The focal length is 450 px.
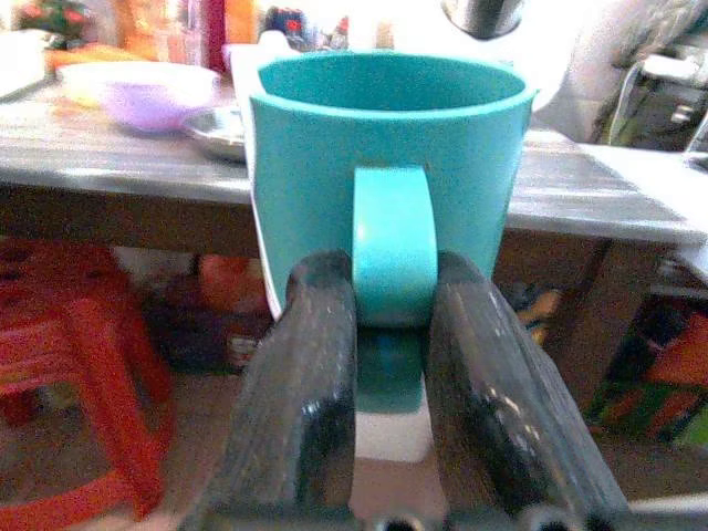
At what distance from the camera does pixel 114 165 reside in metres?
0.417

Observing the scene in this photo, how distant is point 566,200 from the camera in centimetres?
44.5

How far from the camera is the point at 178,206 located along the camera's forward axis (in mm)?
429

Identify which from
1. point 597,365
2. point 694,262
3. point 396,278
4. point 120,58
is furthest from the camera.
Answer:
point 120,58

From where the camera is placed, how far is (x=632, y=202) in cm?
46.0

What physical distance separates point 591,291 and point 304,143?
48.0 cm

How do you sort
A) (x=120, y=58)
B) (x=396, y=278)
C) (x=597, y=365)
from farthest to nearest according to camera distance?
1. (x=120, y=58)
2. (x=597, y=365)
3. (x=396, y=278)

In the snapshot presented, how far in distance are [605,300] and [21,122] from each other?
2.238ft

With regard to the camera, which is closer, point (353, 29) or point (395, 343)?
point (395, 343)

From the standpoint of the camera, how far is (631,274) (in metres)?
0.462

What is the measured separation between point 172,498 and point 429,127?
999mm

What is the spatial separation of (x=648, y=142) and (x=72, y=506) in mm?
1195

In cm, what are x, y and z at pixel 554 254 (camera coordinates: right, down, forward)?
(20.3, -0.6, 45.0)

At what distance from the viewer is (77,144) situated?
460mm

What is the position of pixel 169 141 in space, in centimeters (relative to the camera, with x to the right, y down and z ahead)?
(-19.9, -13.2, 49.4)

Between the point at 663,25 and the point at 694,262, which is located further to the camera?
the point at 663,25

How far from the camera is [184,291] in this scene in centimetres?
106.5

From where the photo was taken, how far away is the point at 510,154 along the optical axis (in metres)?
0.100

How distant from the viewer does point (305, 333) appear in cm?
6.5

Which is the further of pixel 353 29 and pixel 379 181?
pixel 353 29

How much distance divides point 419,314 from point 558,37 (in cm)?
85.5

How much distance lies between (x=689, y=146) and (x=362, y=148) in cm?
87.5

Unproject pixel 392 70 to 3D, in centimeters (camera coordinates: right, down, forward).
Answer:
(1.3, -6.2, 14.6)
